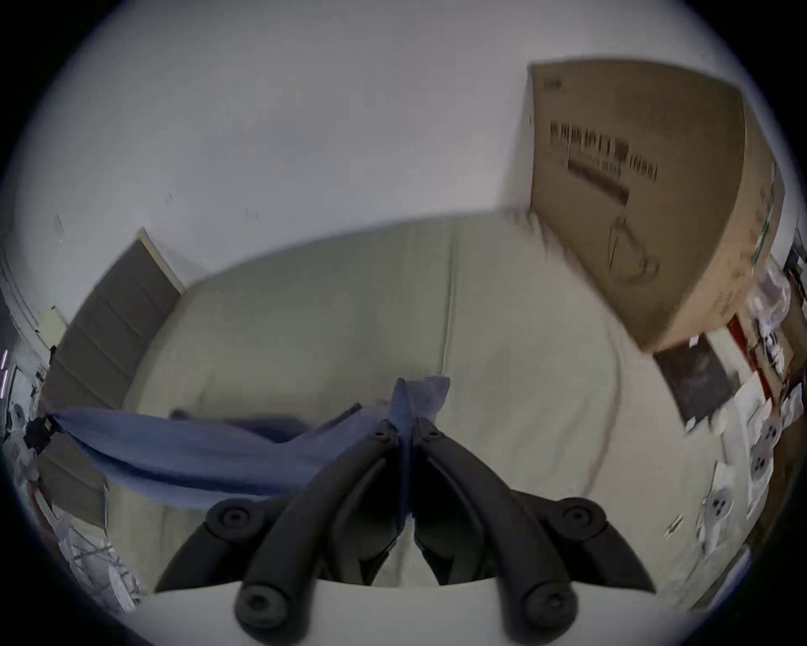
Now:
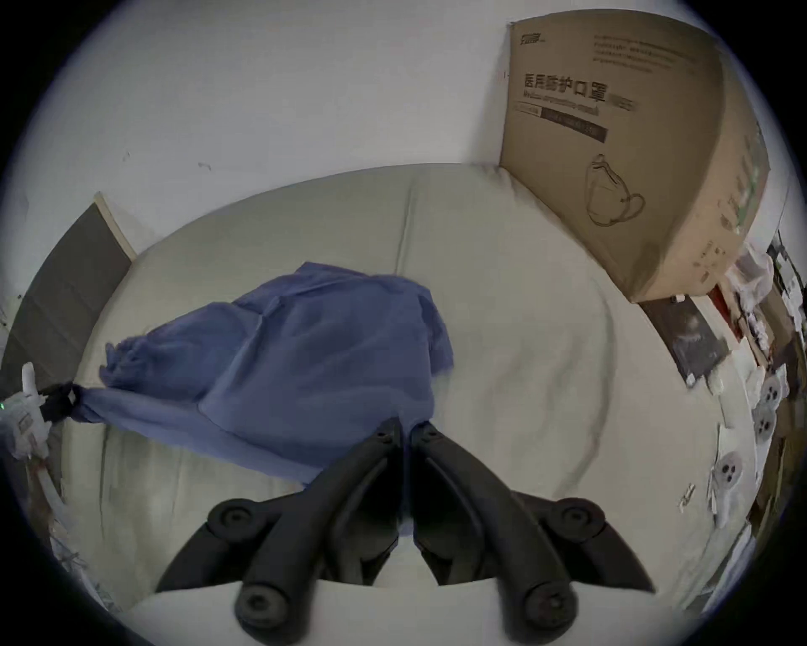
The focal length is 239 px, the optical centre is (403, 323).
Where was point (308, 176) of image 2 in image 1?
[352, 224]
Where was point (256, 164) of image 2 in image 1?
[302, 211]
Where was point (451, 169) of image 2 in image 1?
[485, 217]
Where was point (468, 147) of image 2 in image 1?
[500, 192]
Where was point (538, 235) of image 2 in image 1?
[564, 294]
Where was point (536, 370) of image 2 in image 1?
[551, 423]
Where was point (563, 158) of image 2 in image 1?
[588, 211]
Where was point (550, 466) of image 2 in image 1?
[555, 495]
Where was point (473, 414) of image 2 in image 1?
[502, 457]
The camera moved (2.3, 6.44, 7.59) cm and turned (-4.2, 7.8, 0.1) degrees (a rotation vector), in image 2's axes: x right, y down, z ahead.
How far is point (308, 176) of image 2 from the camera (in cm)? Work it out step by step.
Same point in image 1: (352, 224)
Lens distortion: too large to triangulate
Estimated depth ≈ 58.9 cm
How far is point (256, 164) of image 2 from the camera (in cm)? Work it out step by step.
Same point in image 1: (302, 211)
Lens distortion: too large to triangulate
Estimated depth ≈ 51.6 cm
